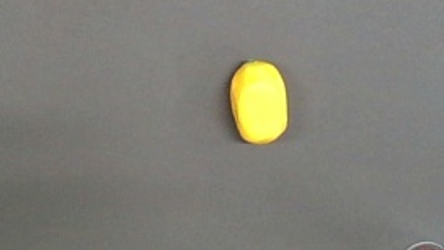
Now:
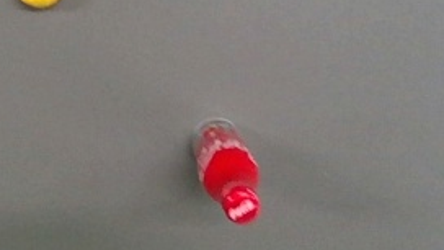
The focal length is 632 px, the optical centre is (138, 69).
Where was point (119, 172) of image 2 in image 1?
out of view
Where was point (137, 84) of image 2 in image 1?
[351, 212]
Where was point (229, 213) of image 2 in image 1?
out of view
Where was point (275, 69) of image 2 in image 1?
out of view
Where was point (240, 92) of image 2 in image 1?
out of view
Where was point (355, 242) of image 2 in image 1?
out of view
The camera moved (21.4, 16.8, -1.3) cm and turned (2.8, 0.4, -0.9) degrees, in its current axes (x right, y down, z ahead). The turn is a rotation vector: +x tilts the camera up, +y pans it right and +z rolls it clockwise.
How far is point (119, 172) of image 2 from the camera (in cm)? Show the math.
In image 1: out of view, so can't triangulate
Depth ≈ 67.1 cm
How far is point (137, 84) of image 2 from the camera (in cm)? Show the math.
In image 1: (351, 212)
Lens distortion: small
With the camera's turn undone = (351, 212) rotated by (-2.8, -0.4, 0.9) degrees = (346, 248)
Disparity in x = 346 - 137 = 209 px
Pixels from centre = 346 - 138 = 208 px
Depth = (focal length × move right - pixels from centre × move ahead) / disparity = (632 × 21.4 - 208 × (-1.3)) / 209 = (13524.8 - (-270.4)) / 209 = 13795.2 / 209 = 66.0 cm
